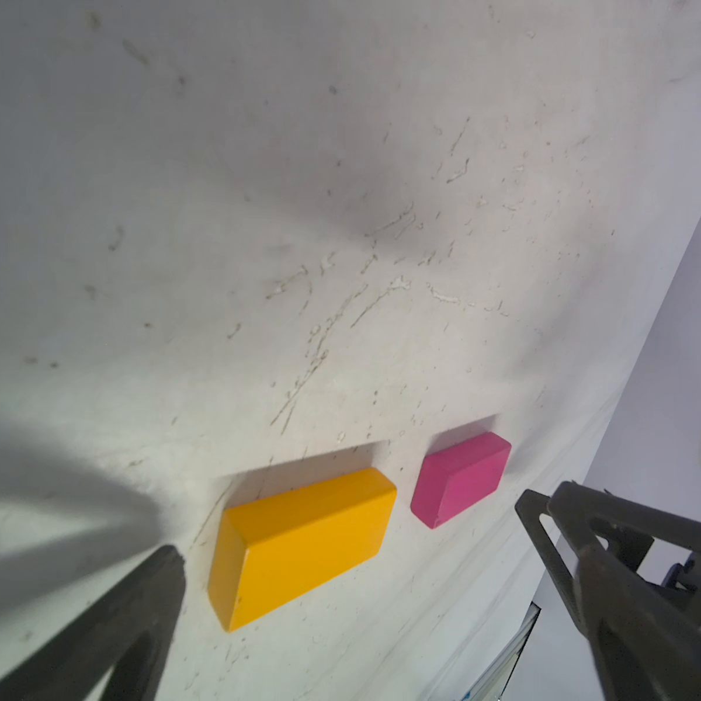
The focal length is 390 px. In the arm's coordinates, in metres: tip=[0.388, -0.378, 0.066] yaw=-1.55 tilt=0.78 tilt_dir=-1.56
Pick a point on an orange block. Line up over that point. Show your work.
Orange block: at (294, 538)
Spot straight below the gripper: (286, 470)
Gap right in the picture ≈ -0.007 m (as if seen from straight overhead; perspective puts the point's pixel right of the landing spot)
Gap up in the picture ≈ -0.009 m
Picture right, in the arm's axes = (cos(yaw), sin(yaw)) = (cos(-1.55), sin(-1.55)) = (0.021, -1.000)
Picture up, in the arm's axes = (-sin(yaw), cos(yaw)) = (1.000, 0.021)
Move = gap right * picture right + gap up * picture up = -0.007 * (0.021, -1.000) + (-0.009) * (1.000, 0.021) = (-0.009, 0.007) m
Target = tip + move = (0.388, -0.378) + (-0.009, 0.007) = (0.379, -0.371) m
Length of the move = sqrt((-0.009)^2 + 0.007^2) = 0.011 m
Already lined up (within 0.02 m)? 0.011 < 0.02, so yes
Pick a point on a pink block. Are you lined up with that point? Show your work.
Pink block: at (461, 473)
Spot straight below the gripper: (286, 470)
Gap right in the picture ≈ 0.077 m
Gap up in the picture ≈ -0.043 m
Picture right, in the arm's axes = (cos(yaw), sin(yaw)) = (cos(-1.55), sin(-1.55)) = (0.021, -1.000)
Picture up, in the arm's axes = (-sin(yaw), cos(yaw)) = (1.000, 0.021)
Move = gap right * picture right + gap up * picture up = 0.077 * (0.021, -1.000) + (-0.043) * (1.000, 0.021) = (-0.041, -0.078) m
Target = tip + move = (0.388, -0.378) + (-0.041, -0.078) = (0.347, -0.456) m
Length of the move = sqrt((-0.041)^2 + (-0.078)^2) = 0.088 m
Lined up (within 0.02 m)? 0.088 >= 0.02, so no
